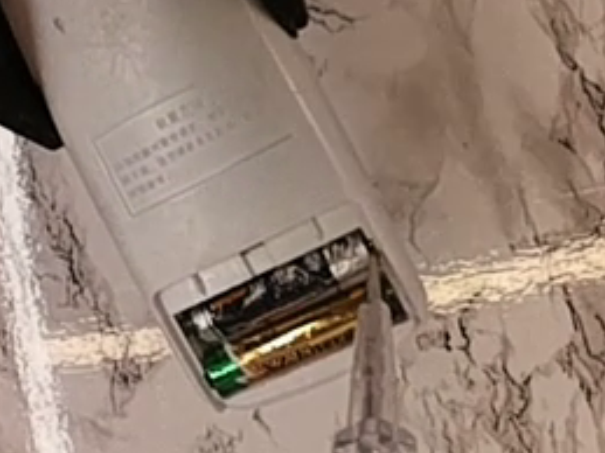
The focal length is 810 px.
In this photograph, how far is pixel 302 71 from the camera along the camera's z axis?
15.7cm

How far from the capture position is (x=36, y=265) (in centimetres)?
28.8

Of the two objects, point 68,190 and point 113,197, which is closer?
point 113,197

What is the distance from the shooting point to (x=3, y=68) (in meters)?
0.16

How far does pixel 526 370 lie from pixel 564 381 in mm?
15

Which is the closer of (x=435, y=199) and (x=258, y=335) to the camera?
(x=258, y=335)

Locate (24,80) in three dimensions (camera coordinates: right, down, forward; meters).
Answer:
(-0.059, -0.029, 0.161)

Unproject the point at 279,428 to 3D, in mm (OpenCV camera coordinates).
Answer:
(-9, 72, 283)

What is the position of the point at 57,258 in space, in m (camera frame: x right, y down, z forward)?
(-0.090, 0.013, 0.288)

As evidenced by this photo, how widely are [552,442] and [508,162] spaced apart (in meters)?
0.11

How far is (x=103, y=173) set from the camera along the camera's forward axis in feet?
0.53

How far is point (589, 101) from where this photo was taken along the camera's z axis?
0.29 meters

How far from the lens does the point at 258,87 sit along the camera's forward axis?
154mm

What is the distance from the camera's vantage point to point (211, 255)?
0.537 ft

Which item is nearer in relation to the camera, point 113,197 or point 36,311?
point 113,197

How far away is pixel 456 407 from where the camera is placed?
0.28 meters

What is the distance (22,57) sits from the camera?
163 millimetres

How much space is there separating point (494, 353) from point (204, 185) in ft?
0.53

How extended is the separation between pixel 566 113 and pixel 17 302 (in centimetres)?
21.6

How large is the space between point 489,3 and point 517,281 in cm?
10.5
